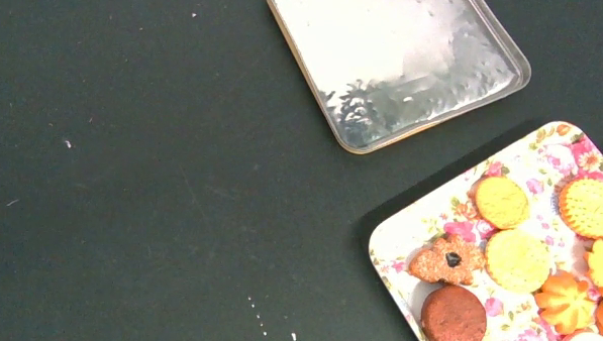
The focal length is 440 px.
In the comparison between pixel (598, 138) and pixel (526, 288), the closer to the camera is pixel (526, 288).
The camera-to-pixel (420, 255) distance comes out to 32.1cm.
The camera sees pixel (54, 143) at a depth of 33.5cm.
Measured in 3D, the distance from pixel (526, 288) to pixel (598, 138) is 15.6cm.
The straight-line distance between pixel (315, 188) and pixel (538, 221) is 17.7cm.
